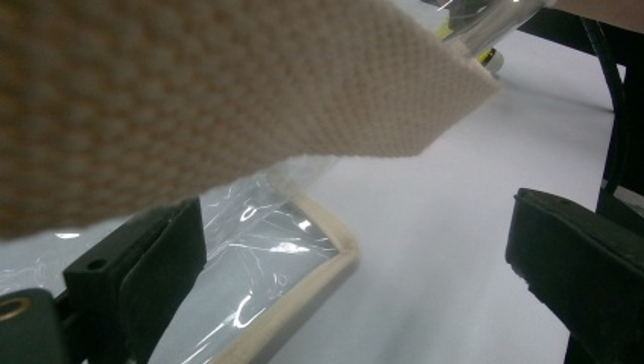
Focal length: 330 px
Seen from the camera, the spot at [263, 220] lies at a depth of 0.171 meters.
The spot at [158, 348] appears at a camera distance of 0.124 meters.
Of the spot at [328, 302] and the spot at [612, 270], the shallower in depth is the spot at [612, 270].
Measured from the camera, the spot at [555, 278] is 0.081 meters away.
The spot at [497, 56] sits 0.357 meters from the camera.
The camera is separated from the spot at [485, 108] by 0.314 meters.
